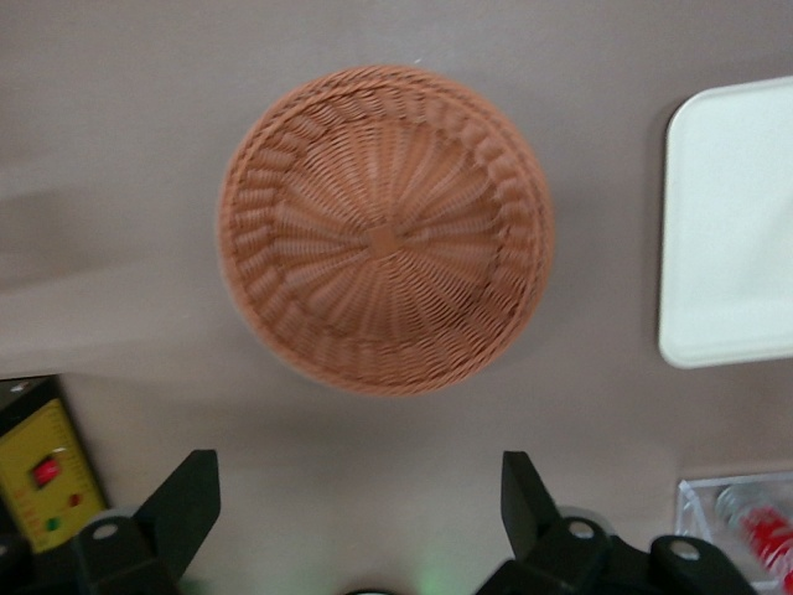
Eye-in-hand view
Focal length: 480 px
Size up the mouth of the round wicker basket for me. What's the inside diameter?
27.1 cm
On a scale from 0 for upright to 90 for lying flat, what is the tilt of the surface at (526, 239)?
28 degrees
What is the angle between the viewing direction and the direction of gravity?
20 degrees
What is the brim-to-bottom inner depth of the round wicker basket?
4.7 cm
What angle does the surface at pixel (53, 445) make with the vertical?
2 degrees
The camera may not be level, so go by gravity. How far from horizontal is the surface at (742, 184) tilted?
0 degrees
